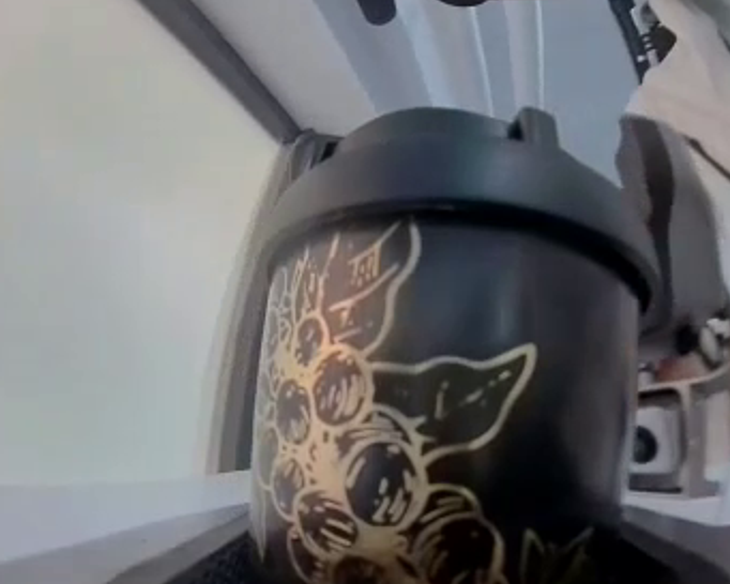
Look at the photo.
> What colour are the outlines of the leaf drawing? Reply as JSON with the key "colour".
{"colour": "gold"}
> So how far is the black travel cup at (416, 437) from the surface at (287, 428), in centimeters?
They're about 3.2 cm apart.
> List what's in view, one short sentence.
There's a decorated cup with its lid on, a large pale panel at the left, and some blurry grey and white items at the right.
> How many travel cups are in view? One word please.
One
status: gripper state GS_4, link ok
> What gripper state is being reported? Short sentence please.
The reported gripper state is GS_4.
